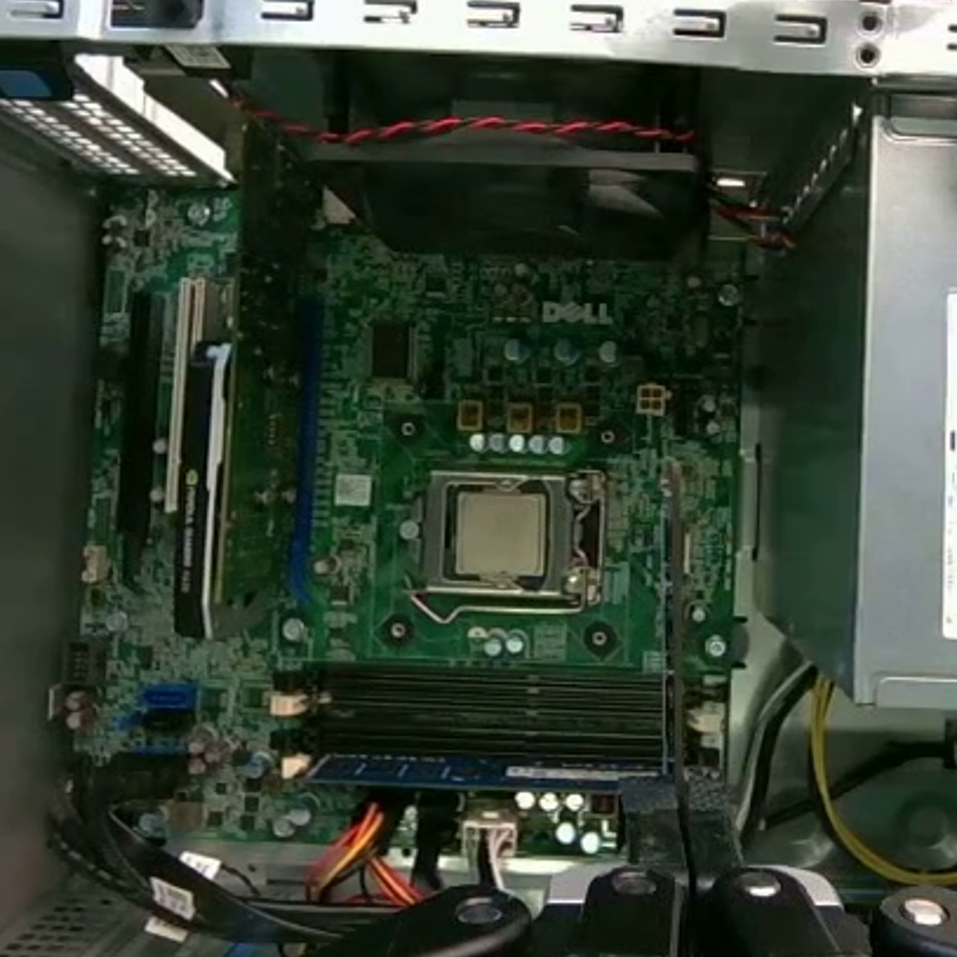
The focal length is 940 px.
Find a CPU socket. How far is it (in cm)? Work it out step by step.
Location: (511, 539)
Edge pixels: (424, 545), (600, 545)
Span in pixels = 600 - 424 = 176 px
Real span ≈ 6.5 cm
Distance = focal length * real span / span in pixels = 940 * 6.5 / 176 = 34.7 cm
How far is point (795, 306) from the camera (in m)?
0.30
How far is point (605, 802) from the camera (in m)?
0.33
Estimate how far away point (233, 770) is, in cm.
34.2
